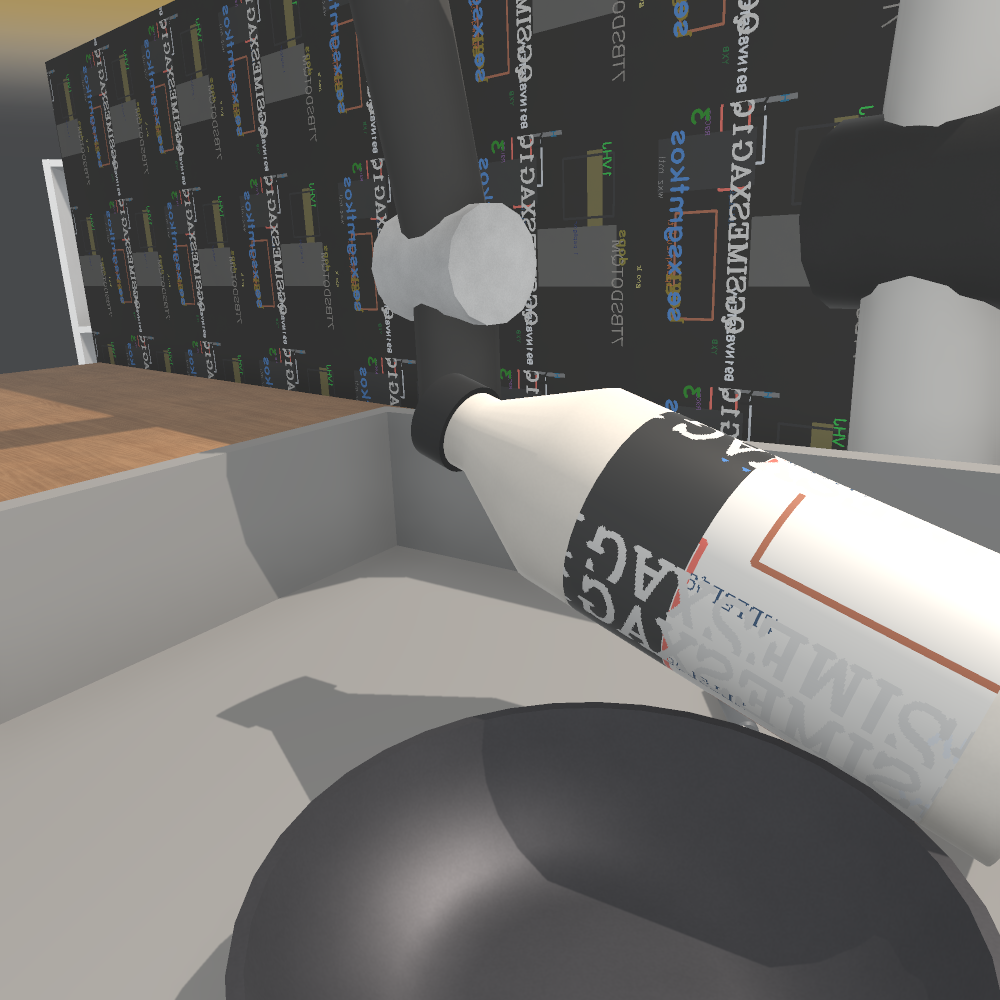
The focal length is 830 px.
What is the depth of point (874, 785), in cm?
18.4
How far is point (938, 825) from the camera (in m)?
0.177
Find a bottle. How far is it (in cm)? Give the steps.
Position in the image: (752, 585)
Opposite edges: (680, 675), (808, 470)
Size in the image = √((808 − 680)² + (675 − 470)²) = 242 px
True size ≈ 6.0 cm
Depth = focal length × true size / size in the image = 830 × 6.0 / 242 = 20.6 cm
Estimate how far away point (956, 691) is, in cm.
16.6
